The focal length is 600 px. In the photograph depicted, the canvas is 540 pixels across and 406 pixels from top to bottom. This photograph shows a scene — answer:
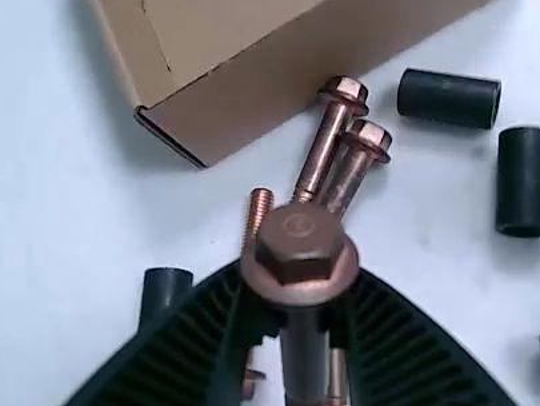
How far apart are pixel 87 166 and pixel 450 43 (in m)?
0.172

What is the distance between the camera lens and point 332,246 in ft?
0.385

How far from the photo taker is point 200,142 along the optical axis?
0.238m

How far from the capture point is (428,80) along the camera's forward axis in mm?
215

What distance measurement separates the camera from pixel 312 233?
0.119 metres

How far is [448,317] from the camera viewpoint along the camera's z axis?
7.95 inches

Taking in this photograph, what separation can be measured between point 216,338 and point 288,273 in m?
0.018

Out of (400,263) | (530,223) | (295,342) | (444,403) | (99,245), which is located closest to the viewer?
(444,403)

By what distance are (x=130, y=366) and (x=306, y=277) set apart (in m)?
0.036

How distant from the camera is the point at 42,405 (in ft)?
0.817

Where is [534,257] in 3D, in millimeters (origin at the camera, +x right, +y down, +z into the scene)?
(90, 18, 198)

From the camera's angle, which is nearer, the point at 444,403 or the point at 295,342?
the point at 444,403

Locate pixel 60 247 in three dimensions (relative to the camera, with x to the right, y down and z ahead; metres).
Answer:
(-0.091, 0.019, 0.275)

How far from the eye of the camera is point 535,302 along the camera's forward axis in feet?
0.633

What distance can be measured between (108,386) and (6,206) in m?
0.228

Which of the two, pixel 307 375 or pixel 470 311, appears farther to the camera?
pixel 470 311

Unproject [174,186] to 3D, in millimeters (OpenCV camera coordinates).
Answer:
(-41, -7, 265)

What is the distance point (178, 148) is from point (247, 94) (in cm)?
3.5

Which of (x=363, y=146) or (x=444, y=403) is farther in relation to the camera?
(x=363, y=146)

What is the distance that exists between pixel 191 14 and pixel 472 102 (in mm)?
151

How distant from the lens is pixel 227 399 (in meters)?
0.101

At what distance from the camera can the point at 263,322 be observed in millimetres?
120

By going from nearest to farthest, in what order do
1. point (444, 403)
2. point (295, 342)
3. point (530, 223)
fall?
point (444, 403)
point (295, 342)
point (530, 223)
